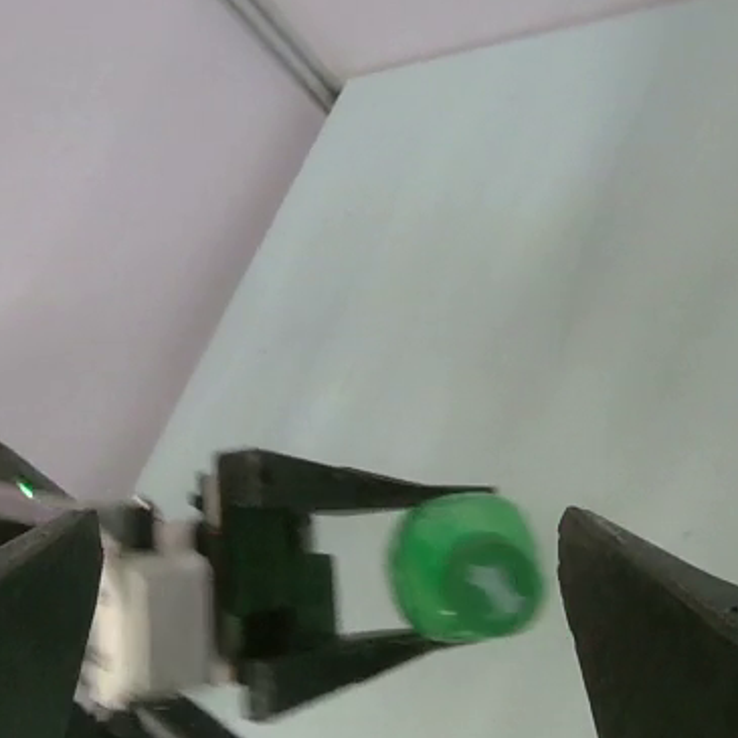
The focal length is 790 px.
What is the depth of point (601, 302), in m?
0.57
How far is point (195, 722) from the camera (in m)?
0.66
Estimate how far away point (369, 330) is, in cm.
72.2
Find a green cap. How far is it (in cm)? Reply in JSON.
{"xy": [466, 575], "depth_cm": 26.6}
